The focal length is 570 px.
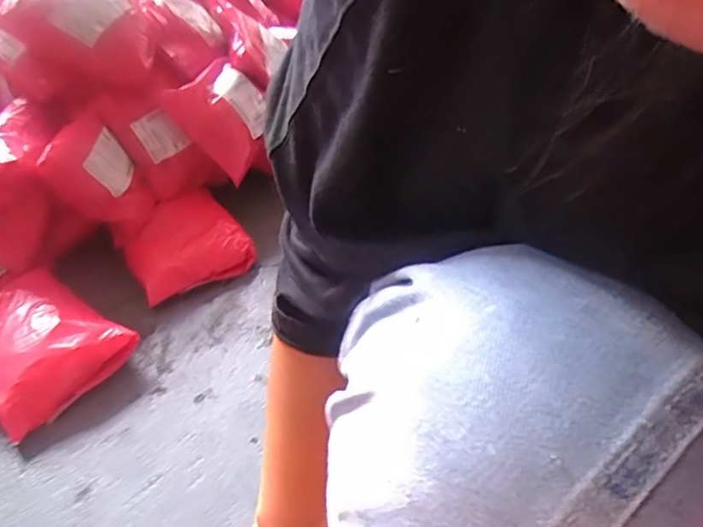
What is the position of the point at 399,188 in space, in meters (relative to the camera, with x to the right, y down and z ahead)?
(0.018, -0.029, 0.224)

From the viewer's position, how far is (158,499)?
58.7 cm

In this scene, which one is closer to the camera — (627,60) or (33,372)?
(627,60)

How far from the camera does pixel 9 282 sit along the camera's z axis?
2.524 ft

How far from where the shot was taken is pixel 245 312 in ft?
2.639

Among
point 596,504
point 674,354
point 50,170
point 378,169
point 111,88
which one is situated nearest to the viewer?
point 596,504

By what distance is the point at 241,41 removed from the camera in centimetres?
97.1

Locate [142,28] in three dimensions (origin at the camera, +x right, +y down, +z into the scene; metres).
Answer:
(-0.343, -0.384, 0.916)

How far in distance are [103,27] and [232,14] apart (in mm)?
221

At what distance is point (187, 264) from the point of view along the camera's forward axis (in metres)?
0.821

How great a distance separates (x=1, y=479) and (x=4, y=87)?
69.5 cm

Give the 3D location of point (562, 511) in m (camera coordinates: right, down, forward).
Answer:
(0.051, 0.060, 0.143)

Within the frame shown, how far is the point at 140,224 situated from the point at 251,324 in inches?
10.88

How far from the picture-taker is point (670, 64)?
0.143m

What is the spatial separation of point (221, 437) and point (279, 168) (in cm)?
45.2

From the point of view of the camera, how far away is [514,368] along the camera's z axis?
0.520ft

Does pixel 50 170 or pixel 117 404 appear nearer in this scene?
pixel 117 404

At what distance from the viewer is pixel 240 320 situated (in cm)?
79.0

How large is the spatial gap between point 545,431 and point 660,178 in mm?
71

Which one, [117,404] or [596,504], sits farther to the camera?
[117,404]

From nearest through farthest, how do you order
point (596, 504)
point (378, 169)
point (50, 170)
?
point (596, 504) < point (378, 169) < point (50, 170)

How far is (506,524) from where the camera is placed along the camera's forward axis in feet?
0.486

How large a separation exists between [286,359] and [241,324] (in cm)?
38.2
